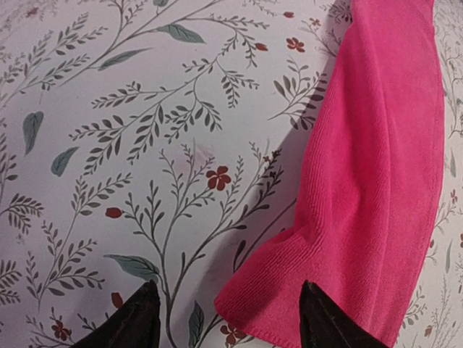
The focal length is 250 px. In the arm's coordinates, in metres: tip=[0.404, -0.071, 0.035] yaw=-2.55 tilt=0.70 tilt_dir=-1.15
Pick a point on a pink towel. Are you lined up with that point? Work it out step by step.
Pink towel: pixel (357, 241)
Going straight down, the gripper lands at: (223, 284)
Error right in the picture ≈ 0.079 m
Error up in the picture ≈ 0.018 m
Picture right, in the arm's axes = (cos(yaw), sin(yaw)) = (cos(-2.55), sin(-2.55)) = (-0.830, -0.558)
Picture up, in the arm's axes = (-sin(yaw), cos(yaw)) = (0.558, -0.830)
Move = error right × picture right + error up × picture up = 0.079 × (-0.830, -0.558) + 0.018 × (0.558, -0.830) = (-0.056, -0.059) m
New position = tip + move = (0.404, -0.071) + (-0.056, -0.059) = (0.348, -0.130) m
Distance to move = √((-0.056)² + (-0.059)²) = 0.081 m
Lined up (within 0.02 m)? 0.081 ≥ 0.02, so no
